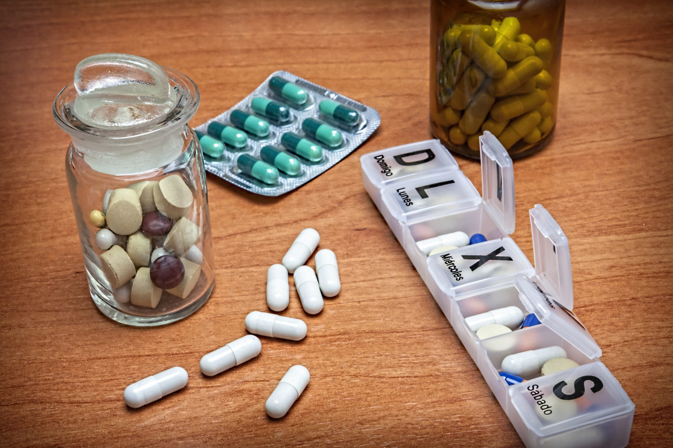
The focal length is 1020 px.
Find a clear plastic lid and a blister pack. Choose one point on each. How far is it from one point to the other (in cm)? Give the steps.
Clear plastic lid: at (552, 256), depth ≈ 31.0 cm
Blister pack: at (283, 135), depth ≈ 40.7 cm
Difference in the image plane ≈ 9.8 cm
Depth difference = 40.7 - 31.0 = 9.7 cm
Total distance = √(difference in the image plane² + depth difference²) = √(9.8² + 9.7²) = 13.8 cm
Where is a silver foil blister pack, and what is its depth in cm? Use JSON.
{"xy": [294, 127], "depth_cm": 41.9}
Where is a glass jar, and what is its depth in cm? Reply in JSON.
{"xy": [137, 189], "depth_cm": 31.2}
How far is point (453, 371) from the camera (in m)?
0.313
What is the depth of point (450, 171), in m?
0.372
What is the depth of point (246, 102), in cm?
43.1
